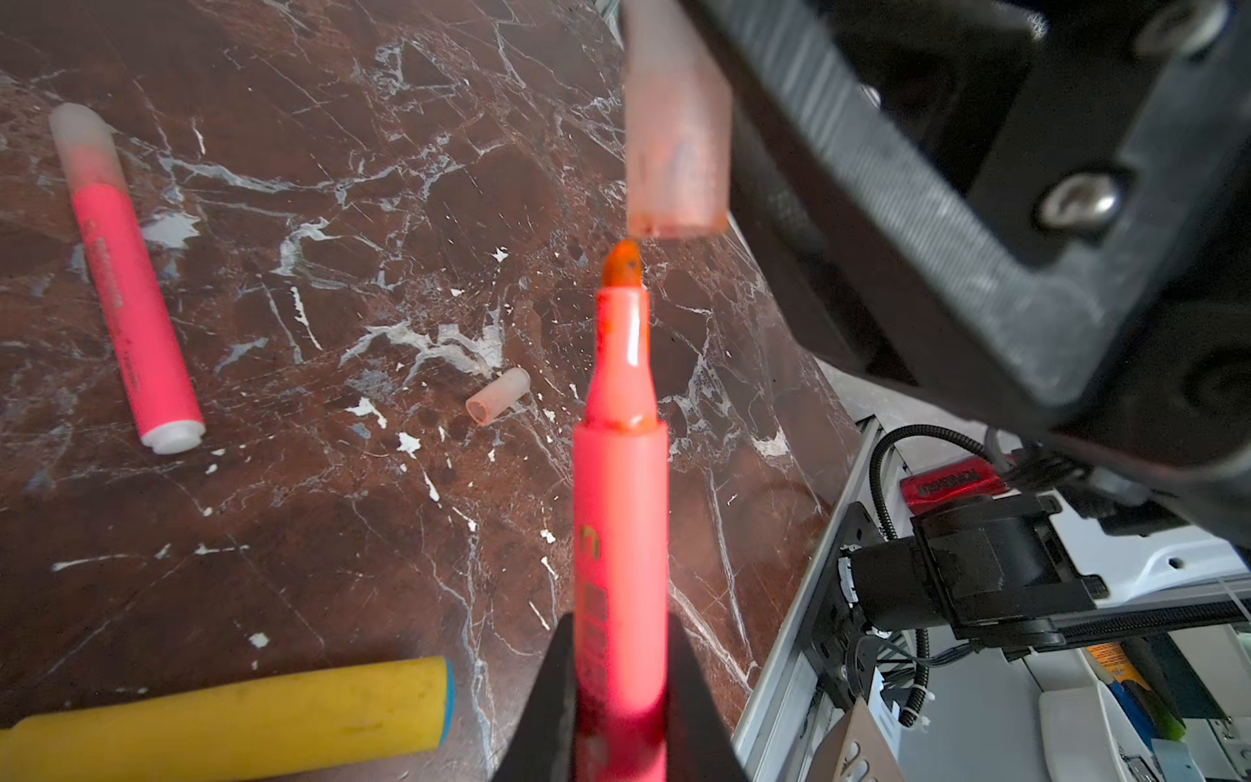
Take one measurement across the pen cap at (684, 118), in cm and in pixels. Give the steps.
True size ≈ 1.5 cm
Edge pixels: (624, 120), (731, 117)
Apparent size = √((731 − 624)² + (120 − 117)²) = 107 px
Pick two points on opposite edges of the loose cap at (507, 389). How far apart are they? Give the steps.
True size ≈ 3.7 cm
Edge pixels: (471, 416), (528, 375)
Apparent size = √((528 − 471)² + (416 − 375)²) = 70 px
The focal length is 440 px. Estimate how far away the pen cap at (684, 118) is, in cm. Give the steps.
Distance = focal length × true size ÷ apparent size = 440 × 1.5 ÷ 107 = 6.2 cm
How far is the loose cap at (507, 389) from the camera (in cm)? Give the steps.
Distance = focal length × true size ÷ apparent size = 440 × 3.7 ÷ 70 = 23.3 cm
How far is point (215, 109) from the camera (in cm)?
21.4
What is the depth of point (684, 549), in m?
0.287
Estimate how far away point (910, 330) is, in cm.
6.5
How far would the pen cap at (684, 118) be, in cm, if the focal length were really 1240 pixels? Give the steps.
Distance = focal length × true size ÷ apparent size = 1240 × 1.5 ÷ 107 = 17.4 cm
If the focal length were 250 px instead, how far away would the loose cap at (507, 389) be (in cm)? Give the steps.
Distance = focal length × true size ÷ apparent size = 250 × 3.7 ÷ 70 = 13.2 cm
